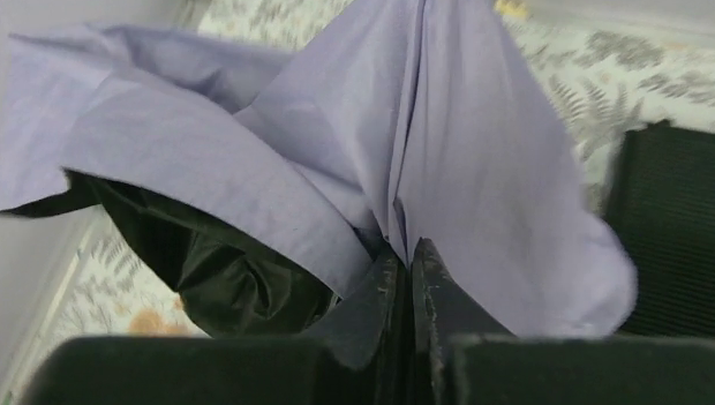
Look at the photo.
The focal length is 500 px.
Along the optical axis, what's the offset from the spot at pixel 474,99 to the spot at pixel 586,167?
A: 19 centimetres
B: 11 centimetres
C: 33 centimetres
D: 59 centimetres
C
the depth at the spot at pixel 175,111?
A: 24 centimetres
B: 8 centimetres
C: 14 centimetres
D: 41 centimetres
C
Which sits in front relative to the camera, the spot at pixel 539,1 or the spot at pixel 316,256?
A: the spot at pixel 539,1
B: the spot at pixel 316,256
B
